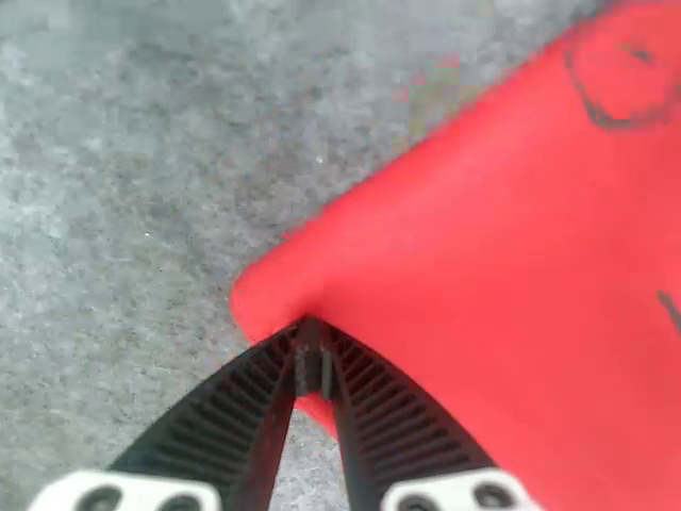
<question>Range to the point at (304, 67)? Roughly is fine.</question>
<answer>12 centimeters.</answer>
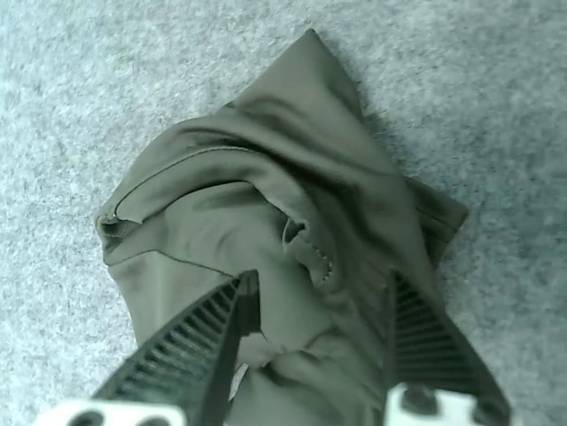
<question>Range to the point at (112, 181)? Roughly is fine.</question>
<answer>25 centimeters.</answer>
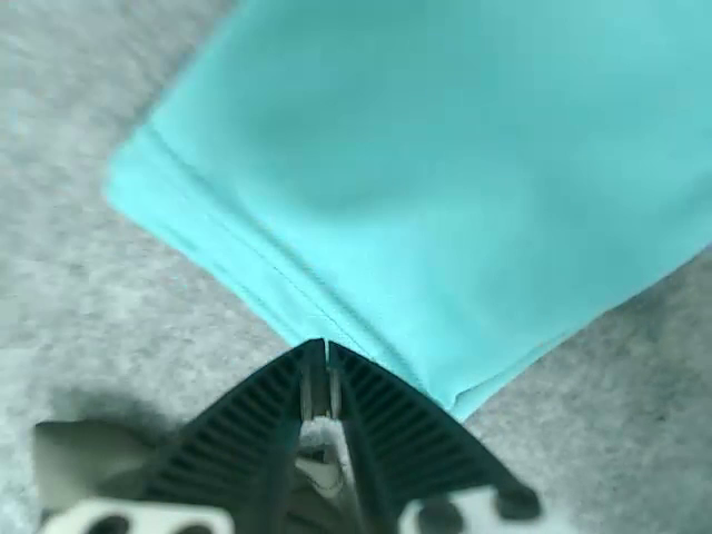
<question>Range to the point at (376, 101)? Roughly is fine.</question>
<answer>15 centimeters.</answer>
